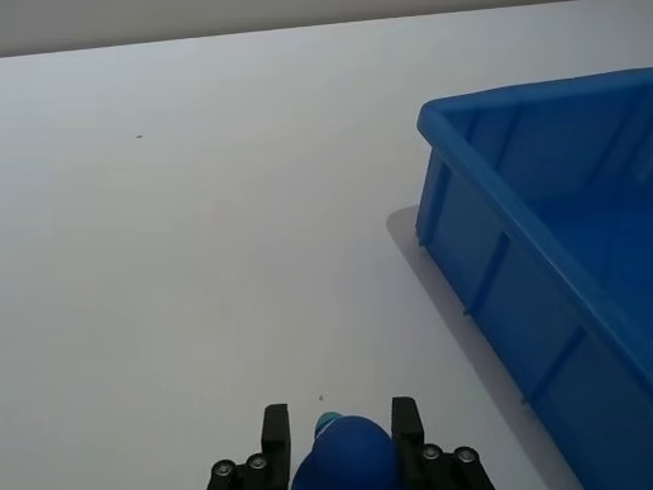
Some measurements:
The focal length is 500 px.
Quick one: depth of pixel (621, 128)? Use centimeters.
I'd estimate 26.4 centimeters.
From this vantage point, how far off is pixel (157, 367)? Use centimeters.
About 19.9 centimeters from the camera.
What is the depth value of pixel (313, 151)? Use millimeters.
The camera is 309 millimeters from pixel (313, 151).
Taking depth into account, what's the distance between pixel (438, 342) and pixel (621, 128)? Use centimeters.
Just about 15.4 centimeters.
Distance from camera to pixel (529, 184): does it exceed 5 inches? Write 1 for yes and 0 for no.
1
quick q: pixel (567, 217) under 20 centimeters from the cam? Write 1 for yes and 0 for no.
0
